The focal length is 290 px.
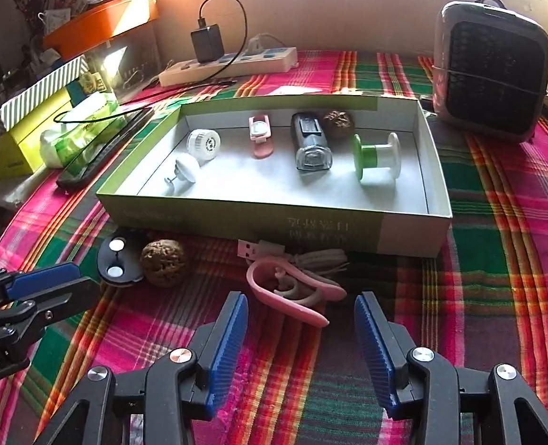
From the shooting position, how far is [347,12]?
428 millimetres

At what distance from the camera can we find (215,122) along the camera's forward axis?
0.957ft

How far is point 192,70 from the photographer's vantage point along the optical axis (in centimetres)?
44.8

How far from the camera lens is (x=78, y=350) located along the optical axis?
0.148 meters

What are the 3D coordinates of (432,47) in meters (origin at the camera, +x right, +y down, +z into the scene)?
(0.287, -0.331, 0.413)

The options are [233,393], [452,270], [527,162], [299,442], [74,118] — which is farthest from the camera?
[74,118]

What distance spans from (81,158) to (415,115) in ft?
1.301

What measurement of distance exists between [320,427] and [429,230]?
0.111 metres

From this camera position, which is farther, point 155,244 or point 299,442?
point 155,244

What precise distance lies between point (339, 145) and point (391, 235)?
11.8cm

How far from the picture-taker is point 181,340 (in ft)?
0.481

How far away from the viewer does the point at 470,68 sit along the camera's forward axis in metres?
0.187

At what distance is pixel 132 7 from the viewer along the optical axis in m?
0.415

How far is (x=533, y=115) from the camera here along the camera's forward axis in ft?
0.570

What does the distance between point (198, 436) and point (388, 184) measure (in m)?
0.199

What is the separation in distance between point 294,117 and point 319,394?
8.56 inches

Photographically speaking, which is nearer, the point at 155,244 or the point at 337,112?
the point at 155,244

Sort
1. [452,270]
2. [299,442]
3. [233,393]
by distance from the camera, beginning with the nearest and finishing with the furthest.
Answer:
[299,442], [233,393], [452,270]

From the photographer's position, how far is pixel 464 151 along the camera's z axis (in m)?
0.215

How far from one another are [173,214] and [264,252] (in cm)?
6.8

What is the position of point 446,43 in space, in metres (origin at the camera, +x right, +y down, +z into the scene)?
(0.149, -0.161, 0.190)

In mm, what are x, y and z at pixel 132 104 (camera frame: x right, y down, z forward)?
(-259, -211, 453)
